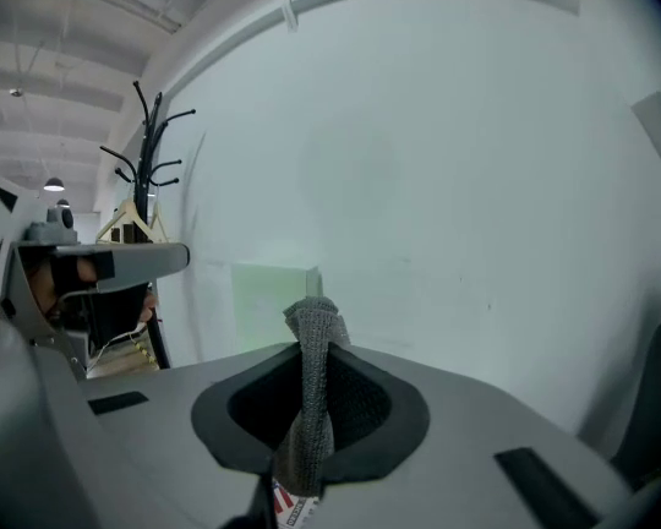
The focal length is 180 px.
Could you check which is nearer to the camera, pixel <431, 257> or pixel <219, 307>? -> Pixel <431, 257>.
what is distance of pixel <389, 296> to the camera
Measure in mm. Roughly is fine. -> 418 millimetres.
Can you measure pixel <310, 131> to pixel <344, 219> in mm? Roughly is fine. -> 272 millimetres.
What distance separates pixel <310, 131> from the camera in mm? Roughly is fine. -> 438 millimetres.
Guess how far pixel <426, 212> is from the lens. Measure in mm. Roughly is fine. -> 371 millimetres.
